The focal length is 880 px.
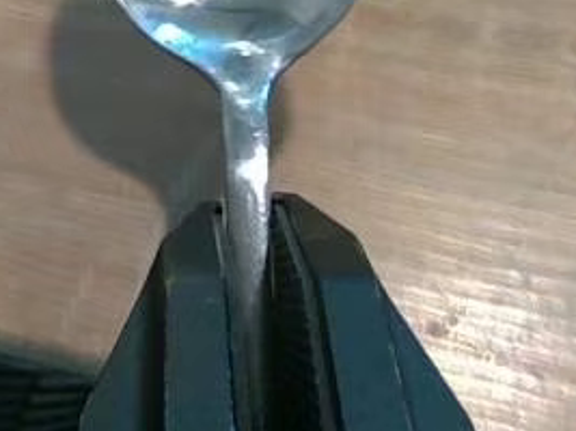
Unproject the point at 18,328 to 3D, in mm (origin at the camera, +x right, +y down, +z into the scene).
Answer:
(-42, 18, 135)

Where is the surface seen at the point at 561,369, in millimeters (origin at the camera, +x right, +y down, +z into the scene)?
(40, 22, 142)

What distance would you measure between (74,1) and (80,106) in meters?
0.03

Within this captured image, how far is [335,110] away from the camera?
6.27 inches

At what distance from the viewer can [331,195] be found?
0.498 ft

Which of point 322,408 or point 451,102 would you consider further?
point 451,102

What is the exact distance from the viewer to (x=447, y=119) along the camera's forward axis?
16.0 cm

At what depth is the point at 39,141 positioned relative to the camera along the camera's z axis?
0.15 meters

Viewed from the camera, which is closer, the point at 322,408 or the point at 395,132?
the point at 322,408

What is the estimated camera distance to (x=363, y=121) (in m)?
0.16

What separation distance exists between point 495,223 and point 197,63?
0.205 ft

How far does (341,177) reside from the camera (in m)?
0.15

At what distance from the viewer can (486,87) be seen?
16.4 cm

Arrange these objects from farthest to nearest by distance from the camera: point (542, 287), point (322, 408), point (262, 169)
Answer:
point (542, 287) → point (262, 169) → point (322, 408)

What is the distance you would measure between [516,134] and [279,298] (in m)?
0.08

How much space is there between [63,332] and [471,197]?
0.07 meters

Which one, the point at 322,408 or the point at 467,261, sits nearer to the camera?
the point at 322,408

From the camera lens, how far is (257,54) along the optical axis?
11.6 cm

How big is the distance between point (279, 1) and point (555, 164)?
6.4 cm

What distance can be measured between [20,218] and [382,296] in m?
0.08

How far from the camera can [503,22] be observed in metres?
0.17

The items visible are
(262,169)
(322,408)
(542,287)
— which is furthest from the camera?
(542,287)

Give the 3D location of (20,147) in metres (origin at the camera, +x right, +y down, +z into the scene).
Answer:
(-0.047, -0.012, 0.149)
